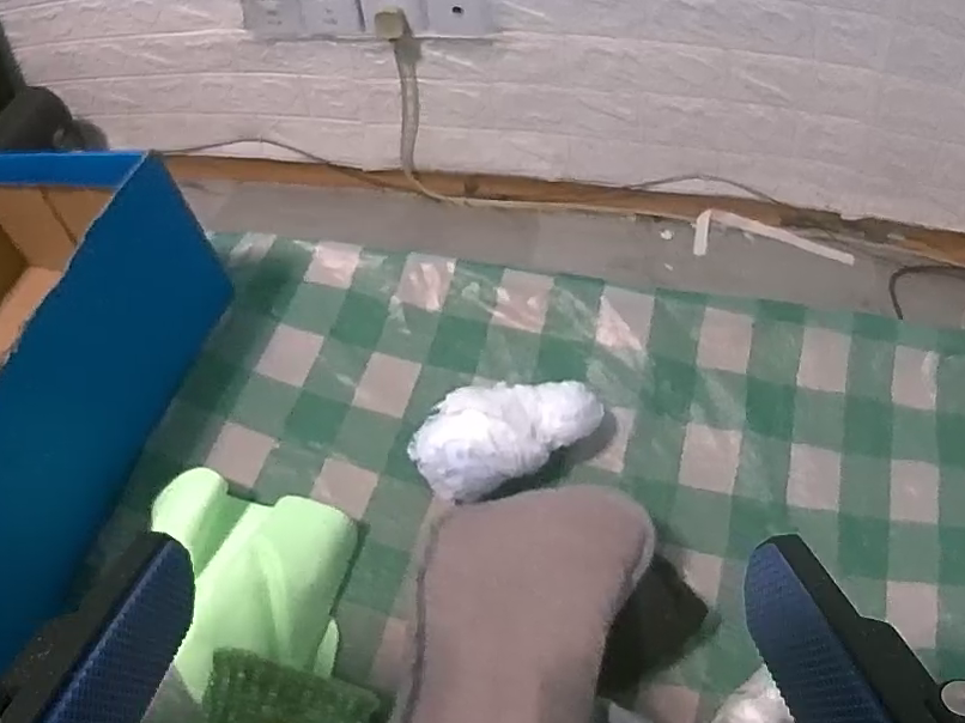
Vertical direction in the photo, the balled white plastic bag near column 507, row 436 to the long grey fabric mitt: down.
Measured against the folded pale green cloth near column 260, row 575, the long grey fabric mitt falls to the right in the image.
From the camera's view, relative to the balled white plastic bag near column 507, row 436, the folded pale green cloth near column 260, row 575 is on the left.
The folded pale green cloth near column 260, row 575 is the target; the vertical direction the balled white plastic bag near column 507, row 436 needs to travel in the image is down.
